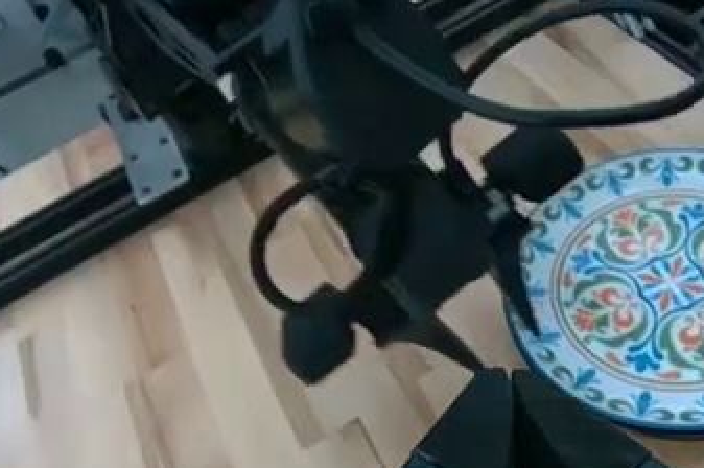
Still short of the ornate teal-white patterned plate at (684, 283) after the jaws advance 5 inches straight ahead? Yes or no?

Yes

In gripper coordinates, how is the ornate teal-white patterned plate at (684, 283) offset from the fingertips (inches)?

right by 5.3; down by 3.6; forward by 11.8

